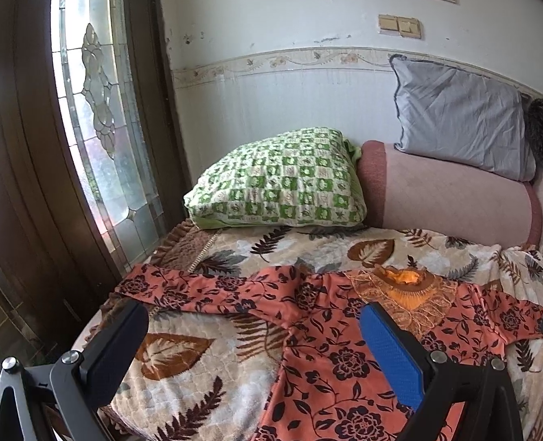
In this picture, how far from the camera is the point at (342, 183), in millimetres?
I'd say 662 mm.

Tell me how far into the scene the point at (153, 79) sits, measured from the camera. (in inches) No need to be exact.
Somewhere near 36 in.

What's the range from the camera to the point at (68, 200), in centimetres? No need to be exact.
Looks like 65 cm.

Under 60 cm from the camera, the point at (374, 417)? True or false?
True

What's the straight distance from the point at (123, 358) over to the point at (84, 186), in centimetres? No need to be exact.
It's about 91 cm.

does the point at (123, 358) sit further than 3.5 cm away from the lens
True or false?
True

